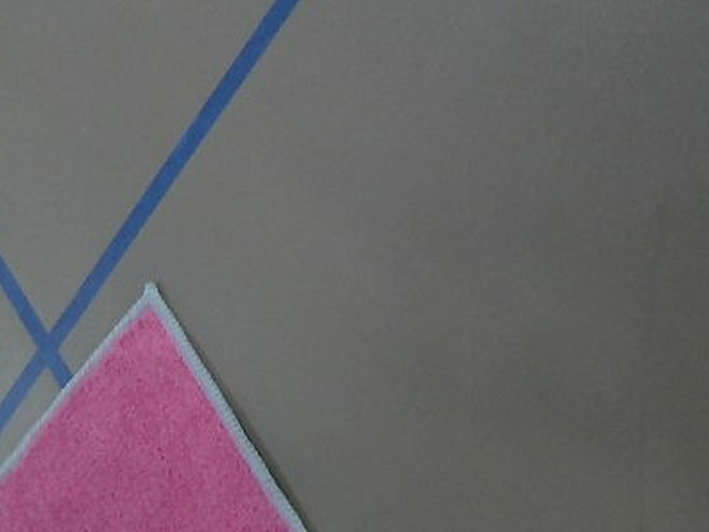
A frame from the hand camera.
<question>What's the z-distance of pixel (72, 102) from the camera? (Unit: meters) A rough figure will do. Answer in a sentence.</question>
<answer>Along the camera's viewing axis, pixel (72, 102) is 0.40 m out.</answer>
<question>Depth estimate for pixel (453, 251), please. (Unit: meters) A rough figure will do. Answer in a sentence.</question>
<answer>Pixel (453, 251) appears at a camera distance of 0.28 m.</answer>
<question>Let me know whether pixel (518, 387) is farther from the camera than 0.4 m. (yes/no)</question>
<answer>No</answer>
